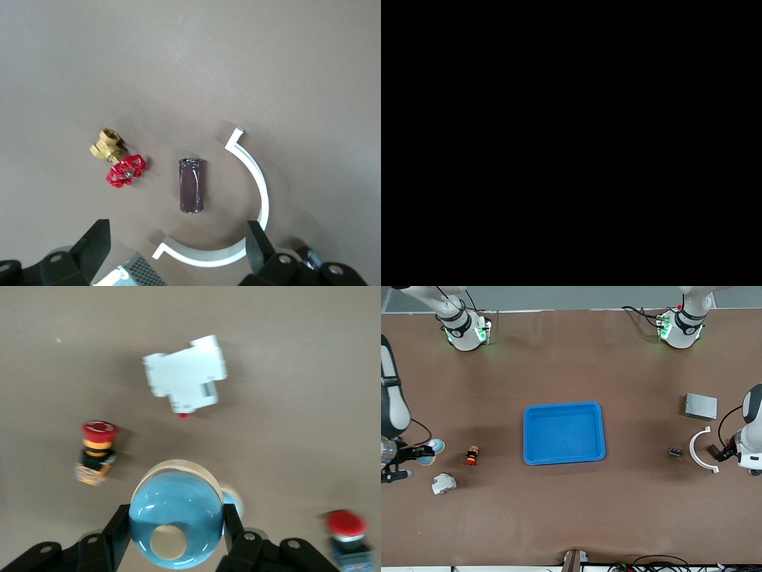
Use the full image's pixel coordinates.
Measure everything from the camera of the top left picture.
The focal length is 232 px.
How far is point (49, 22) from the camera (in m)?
0.319
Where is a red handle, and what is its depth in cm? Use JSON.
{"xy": [127, 171], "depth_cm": 27.9}
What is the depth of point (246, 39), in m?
0.257
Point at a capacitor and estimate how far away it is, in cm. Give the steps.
Pixel: (192, 185)
Endpoints: (191, 158), (191, 212)
Span in the image = 212 - 158 = 54 px
Real span ≈ 6.6 cm
Distance from the camera = focal length × real span / span in the image = 232 × 6.6 / 54 = 28.4 cm
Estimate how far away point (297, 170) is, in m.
0.262
